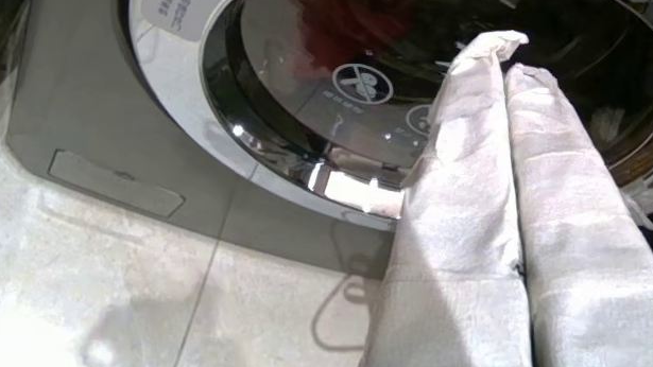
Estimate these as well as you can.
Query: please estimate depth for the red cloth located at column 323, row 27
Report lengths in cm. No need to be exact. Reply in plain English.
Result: It's about 54 centimetres away.
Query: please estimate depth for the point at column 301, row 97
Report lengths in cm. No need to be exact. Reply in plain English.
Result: It's about 66 centimetres away.
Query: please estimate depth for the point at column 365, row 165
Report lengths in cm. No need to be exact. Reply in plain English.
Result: It's about 77 centimetres away.
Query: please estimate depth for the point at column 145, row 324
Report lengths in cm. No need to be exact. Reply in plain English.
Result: It's about 103 centimetres away.
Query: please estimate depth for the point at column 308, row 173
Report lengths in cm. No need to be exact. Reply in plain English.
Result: It's about 79 centimetres away.
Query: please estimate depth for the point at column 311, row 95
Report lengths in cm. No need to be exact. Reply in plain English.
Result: It's about 65 centimetres away.
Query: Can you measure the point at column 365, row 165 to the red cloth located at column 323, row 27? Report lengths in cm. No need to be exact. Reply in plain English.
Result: It's about 26 centimetres.
